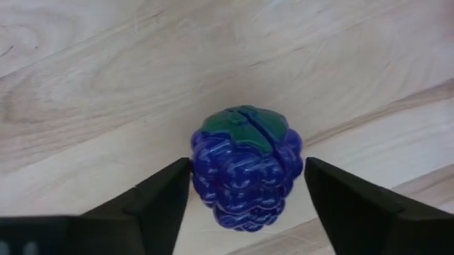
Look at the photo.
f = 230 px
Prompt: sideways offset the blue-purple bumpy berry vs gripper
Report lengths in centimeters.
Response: Left by 0.4 centimeters.

